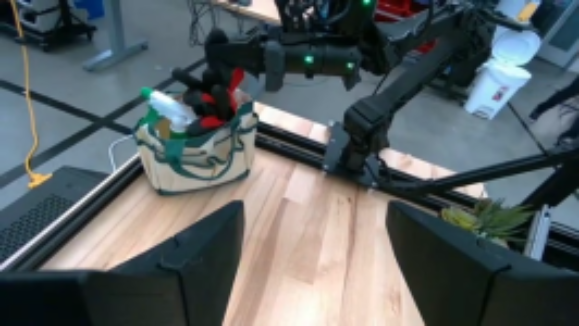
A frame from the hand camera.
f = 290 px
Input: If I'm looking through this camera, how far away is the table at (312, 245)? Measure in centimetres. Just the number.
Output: 49
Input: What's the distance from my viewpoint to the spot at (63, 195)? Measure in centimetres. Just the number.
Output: 64
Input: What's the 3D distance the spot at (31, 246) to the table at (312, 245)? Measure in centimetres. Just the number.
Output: 39
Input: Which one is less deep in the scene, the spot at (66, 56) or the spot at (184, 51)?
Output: spot at (66, 56)
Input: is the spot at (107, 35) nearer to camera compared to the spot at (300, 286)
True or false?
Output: false
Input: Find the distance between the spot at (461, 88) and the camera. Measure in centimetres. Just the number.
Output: 364
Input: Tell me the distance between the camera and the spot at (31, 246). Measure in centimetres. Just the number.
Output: 37
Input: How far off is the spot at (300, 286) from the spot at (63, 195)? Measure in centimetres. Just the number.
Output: 57
